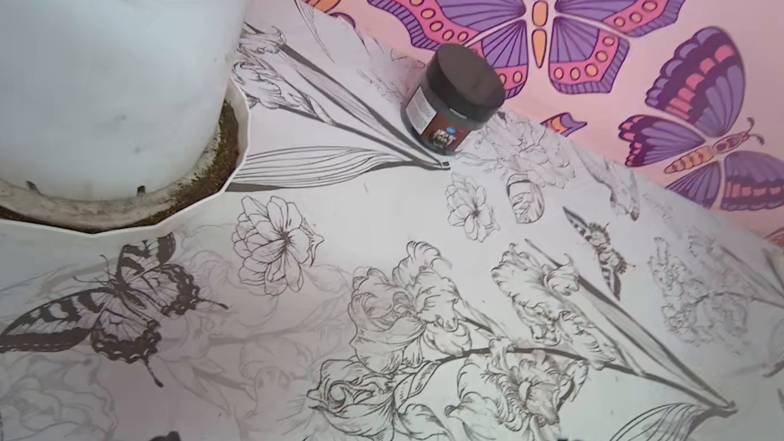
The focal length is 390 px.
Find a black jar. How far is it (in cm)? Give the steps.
Location: (455, 101)
Edge pixels: (413, 133), (486, 60)
Size in pixels = sqrt((486 - 413)**2 + (133 - 60)**2) = 103 px
Actual size ~ 8.7 cm
Distance = focal length * actual size / size in pixels = 390 * 8.7 / 103 = 32.9 cm
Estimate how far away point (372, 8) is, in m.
0.396
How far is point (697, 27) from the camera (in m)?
0.406
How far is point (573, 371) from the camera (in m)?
0.299
